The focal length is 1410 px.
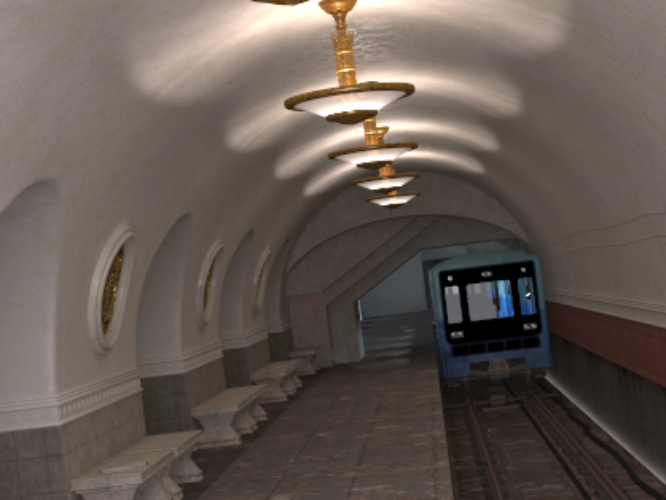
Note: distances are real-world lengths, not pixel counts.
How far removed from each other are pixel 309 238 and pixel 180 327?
12.6 m

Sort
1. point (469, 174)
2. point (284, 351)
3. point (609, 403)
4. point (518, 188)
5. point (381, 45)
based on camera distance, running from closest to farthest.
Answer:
point (381, 45), point (609, 403), point (518, 188), point (469, 174), point (284, 351)

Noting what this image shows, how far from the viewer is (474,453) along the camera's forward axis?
21.4 meters

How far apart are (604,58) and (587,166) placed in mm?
5351

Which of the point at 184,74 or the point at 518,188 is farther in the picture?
the point at 518,188

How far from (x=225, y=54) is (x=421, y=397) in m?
10.7

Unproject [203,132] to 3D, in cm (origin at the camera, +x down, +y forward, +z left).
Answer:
(-114, 1379, 127)

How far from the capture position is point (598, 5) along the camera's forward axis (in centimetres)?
924

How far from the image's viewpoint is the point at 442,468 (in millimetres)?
13309

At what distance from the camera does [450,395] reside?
106 ft

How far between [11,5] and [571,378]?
70.2 feet

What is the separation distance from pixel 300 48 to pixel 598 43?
3.15m

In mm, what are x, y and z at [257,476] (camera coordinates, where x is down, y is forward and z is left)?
(2310, 14317, 770)

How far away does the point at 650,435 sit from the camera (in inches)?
697

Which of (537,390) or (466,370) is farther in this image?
(537,390)

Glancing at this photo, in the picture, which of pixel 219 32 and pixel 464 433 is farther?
pixel 464 433

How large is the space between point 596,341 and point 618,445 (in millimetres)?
1758

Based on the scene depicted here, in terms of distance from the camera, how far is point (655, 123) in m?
11.2

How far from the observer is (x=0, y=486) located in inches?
457

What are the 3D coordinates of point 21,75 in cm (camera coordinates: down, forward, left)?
(-102, 829, 182)

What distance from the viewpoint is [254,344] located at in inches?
974

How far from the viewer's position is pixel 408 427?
17245mm

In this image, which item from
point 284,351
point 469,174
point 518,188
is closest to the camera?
point 518,188
